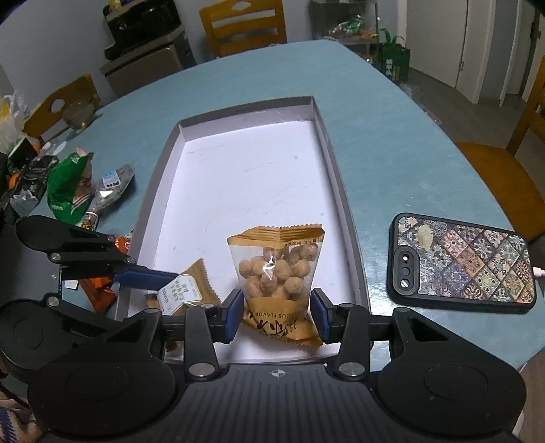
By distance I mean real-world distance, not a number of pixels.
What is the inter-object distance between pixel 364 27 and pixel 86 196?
1531 millimetres

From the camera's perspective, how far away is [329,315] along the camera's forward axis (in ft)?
0.317

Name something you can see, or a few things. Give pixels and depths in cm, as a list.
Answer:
- labelled packet (184, 290): 17.4 cm
- patterned case (469, 262): 16.7 cm

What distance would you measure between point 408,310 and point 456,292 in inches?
4.73

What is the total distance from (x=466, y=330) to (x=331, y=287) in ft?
0.402

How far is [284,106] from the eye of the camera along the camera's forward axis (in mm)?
304

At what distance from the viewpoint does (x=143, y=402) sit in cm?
3.8

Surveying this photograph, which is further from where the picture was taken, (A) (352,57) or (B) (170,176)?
(A) (352,57)

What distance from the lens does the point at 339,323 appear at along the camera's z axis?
0.091 meters

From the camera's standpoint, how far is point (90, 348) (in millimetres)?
50

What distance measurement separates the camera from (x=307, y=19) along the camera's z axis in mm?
1093

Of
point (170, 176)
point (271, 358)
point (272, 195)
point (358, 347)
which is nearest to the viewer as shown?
point (358, 347)

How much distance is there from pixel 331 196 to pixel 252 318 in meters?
0.150

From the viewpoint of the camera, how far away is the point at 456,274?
165 millimetres

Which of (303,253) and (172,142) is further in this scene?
(172,142)

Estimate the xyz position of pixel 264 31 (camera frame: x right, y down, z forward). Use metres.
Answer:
(-0.094, -1.115, 1.076)

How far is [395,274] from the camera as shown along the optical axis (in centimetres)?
17.6

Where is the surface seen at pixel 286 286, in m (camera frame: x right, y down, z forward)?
(0.003, 0.028, 0.122)
